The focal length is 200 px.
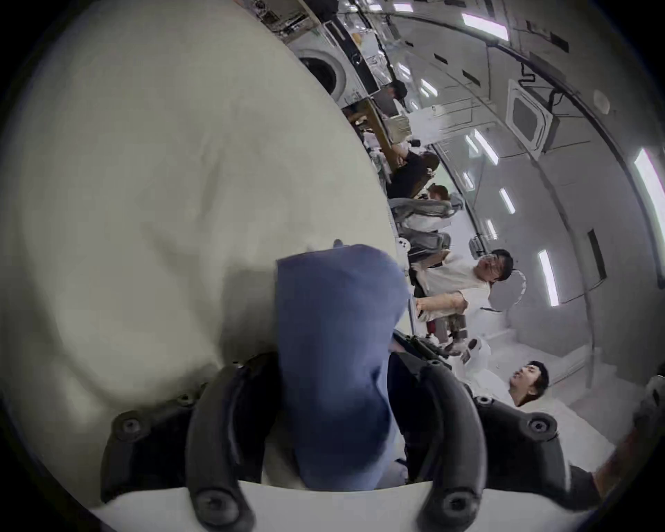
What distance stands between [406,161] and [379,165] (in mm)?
281

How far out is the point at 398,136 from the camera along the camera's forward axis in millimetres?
1297

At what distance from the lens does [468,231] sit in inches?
187.40

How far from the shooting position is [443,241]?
68.74 inches

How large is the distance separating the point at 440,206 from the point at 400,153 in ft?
1.708

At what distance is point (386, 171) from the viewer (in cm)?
128.0

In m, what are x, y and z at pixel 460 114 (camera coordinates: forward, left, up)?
(4.153, -4.087, 4.858)

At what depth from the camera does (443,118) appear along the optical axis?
4.426m

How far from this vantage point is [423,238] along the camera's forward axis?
181.8cm

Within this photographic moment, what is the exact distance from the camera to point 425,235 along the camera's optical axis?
181.2 cm

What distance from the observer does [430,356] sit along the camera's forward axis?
0.212m

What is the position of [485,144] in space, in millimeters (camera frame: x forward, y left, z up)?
(3481, -3999, 3222)

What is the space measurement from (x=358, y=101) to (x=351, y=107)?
0.064 metres

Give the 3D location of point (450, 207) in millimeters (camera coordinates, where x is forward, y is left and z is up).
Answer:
(1320, -914, 464)

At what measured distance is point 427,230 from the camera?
182.3 cm
